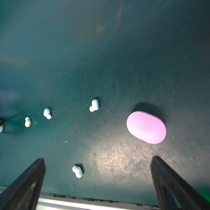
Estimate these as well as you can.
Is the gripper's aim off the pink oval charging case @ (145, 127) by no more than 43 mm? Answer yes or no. No
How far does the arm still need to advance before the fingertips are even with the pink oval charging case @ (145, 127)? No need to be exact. 83 mm
